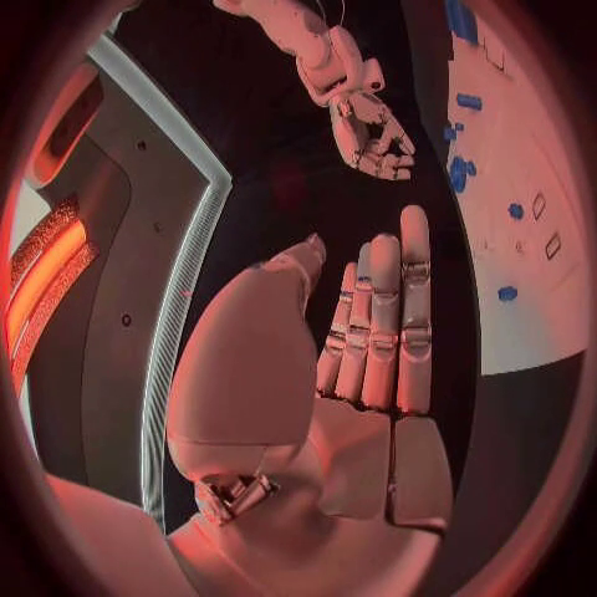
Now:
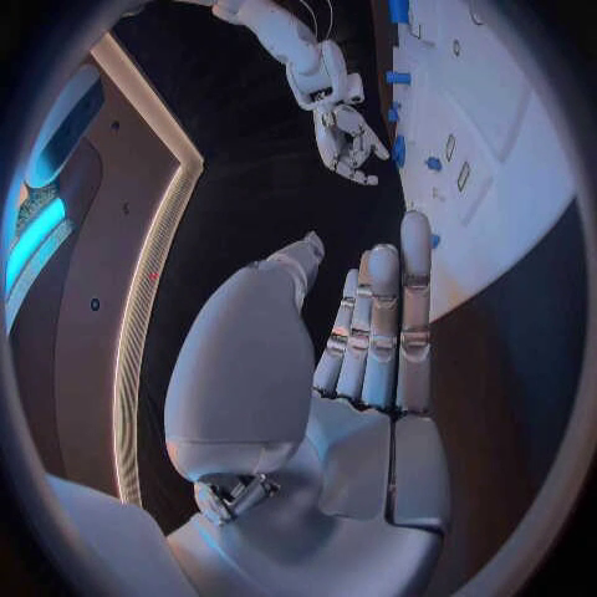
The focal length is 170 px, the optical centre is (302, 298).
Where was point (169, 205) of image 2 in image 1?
[199, 224]
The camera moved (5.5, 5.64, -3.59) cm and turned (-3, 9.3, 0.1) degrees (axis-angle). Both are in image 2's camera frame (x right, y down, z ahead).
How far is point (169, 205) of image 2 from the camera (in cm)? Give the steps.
Match in image 1: (199, 224)
Lens distortion: too large to triangulate
Depth by eye: about 89.3 cm
